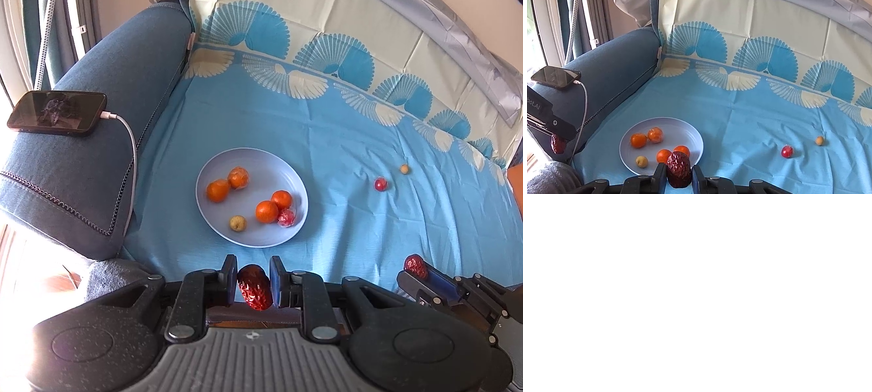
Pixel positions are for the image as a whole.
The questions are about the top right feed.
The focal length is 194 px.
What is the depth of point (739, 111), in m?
0.56
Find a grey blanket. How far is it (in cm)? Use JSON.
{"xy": [539, 187], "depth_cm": 27.8}
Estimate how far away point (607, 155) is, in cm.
42.2
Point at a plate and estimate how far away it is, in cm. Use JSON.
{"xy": [694, 136], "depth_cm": 46.2}
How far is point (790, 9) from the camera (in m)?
0.53
